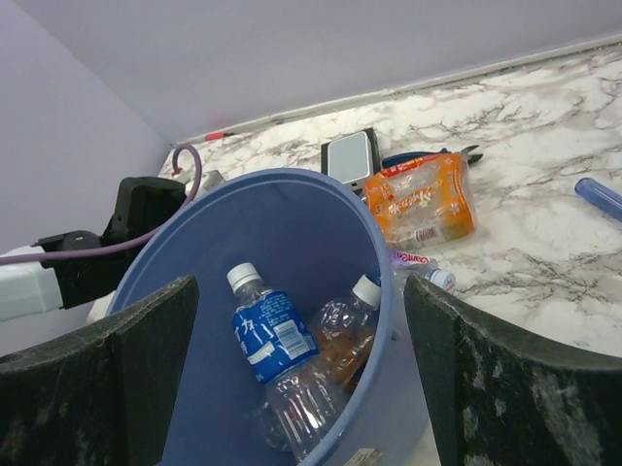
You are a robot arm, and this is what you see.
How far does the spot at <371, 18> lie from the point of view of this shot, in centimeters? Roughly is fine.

Approximately 64 centimeters.

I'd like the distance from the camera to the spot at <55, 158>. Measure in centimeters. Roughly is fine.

79 centimeters, roughly.

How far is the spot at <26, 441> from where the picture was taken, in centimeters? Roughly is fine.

Somewhere near 6 centimeters.

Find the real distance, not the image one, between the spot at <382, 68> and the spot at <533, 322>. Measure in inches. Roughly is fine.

roughly 21 inches

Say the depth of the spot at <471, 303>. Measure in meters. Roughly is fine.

0.46 meters from the camera.

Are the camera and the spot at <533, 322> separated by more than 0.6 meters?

no

